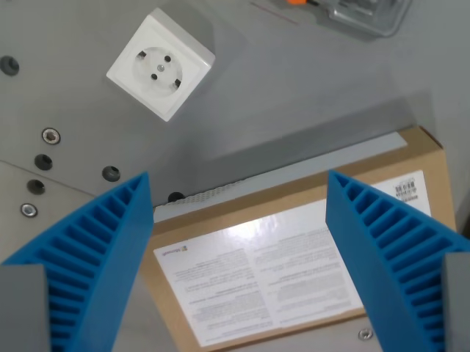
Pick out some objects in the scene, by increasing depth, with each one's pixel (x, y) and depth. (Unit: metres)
white power socket: [161, 65]; 0.369 m
brown cardboard box: [422, 152]; 0.376 m

